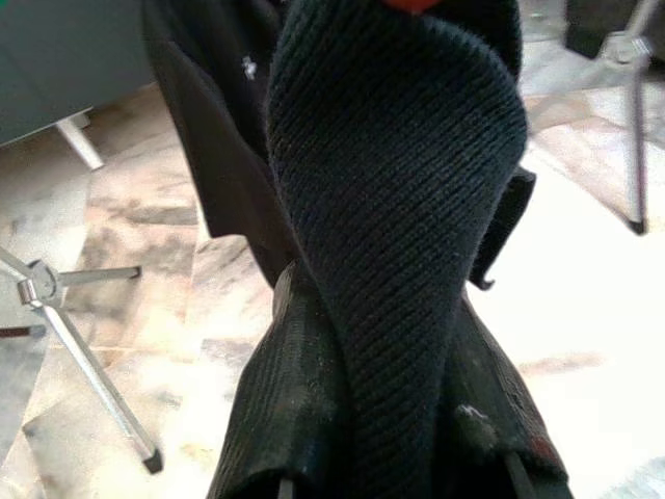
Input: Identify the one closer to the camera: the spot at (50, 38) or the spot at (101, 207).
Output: spot at (50, 38)
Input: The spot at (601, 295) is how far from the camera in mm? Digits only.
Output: 829
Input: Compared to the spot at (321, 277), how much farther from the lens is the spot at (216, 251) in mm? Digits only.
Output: 946
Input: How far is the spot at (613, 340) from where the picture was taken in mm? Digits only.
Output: 776
